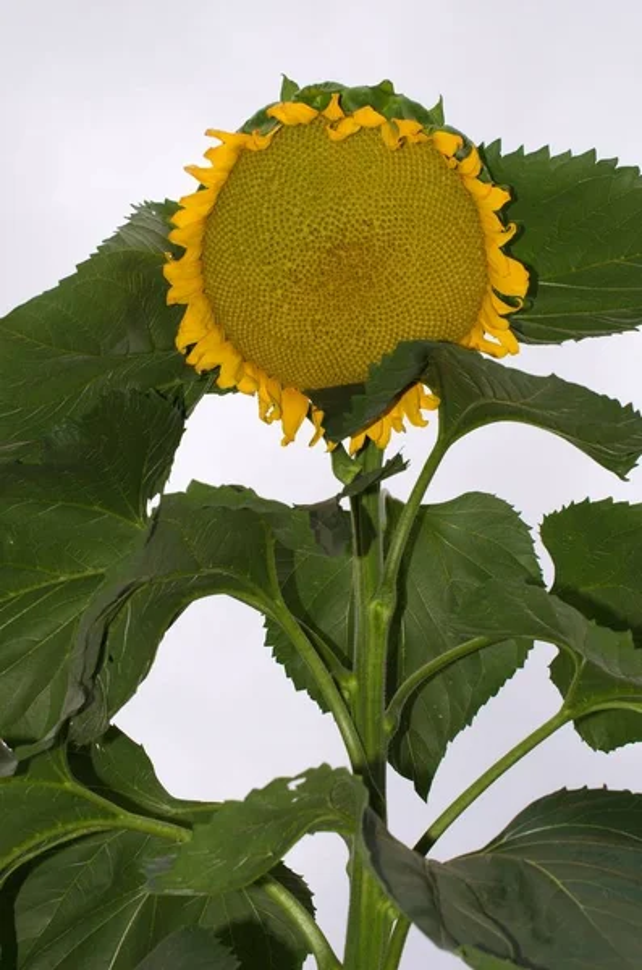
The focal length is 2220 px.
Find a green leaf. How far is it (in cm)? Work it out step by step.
Pixel: (437, 611)
Edge pixels: (421, 792), (476, 492)
Size in pixels = sqrt((476 - 421)**2 + (792 - 492)**2) = 305 px
Real size ~ 23.5 cm
Depth = focal length * real size / size in pixels = 2220 * 23.5 / 305 = 171.0 cm
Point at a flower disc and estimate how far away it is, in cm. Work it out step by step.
Pixel: (340, 251)
Edge pixels: (181, 322), (505, 189)
Size in pixels = sqrt((505 - 181)**2 + (322 - 189)**2) = 350 px
Real size ~ 23.4 cm
Depth = focal length * real size / size in pixels = 2220 * 23.4 / 350 = 148.4 cm
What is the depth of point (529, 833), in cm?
151.4
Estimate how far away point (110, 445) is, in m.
1.555
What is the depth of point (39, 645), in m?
1.629
